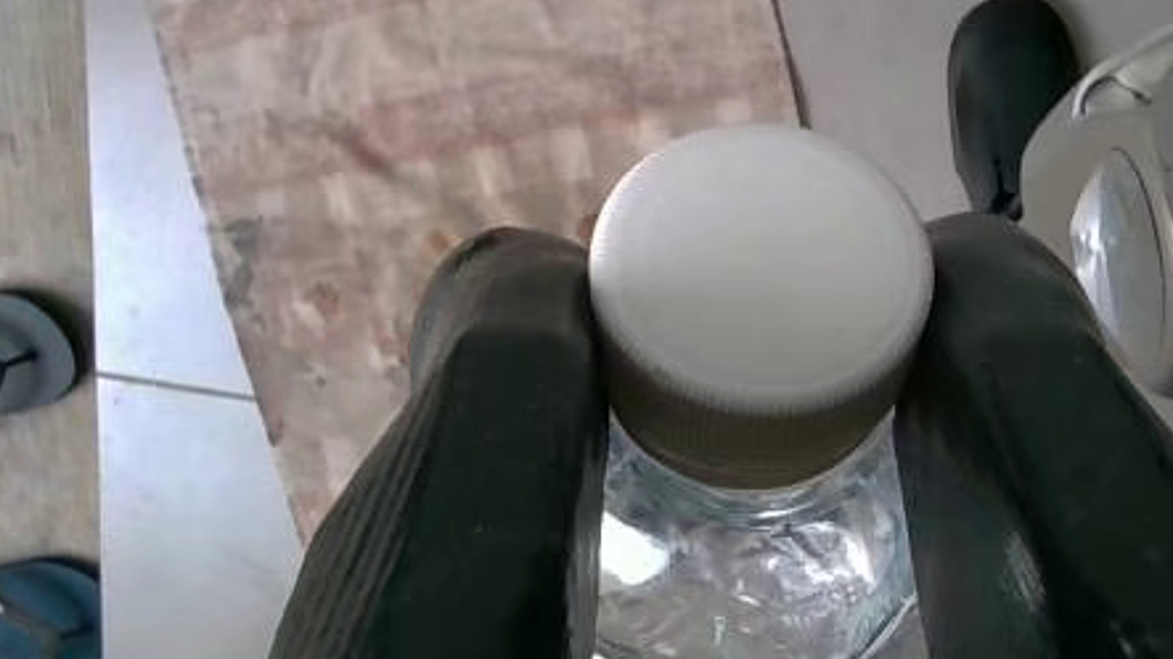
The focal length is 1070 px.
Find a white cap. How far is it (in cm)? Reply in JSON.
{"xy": [761, 273], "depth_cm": 8.1}
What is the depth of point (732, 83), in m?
0.656
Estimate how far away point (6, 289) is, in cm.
84.2
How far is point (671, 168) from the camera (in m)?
0.087
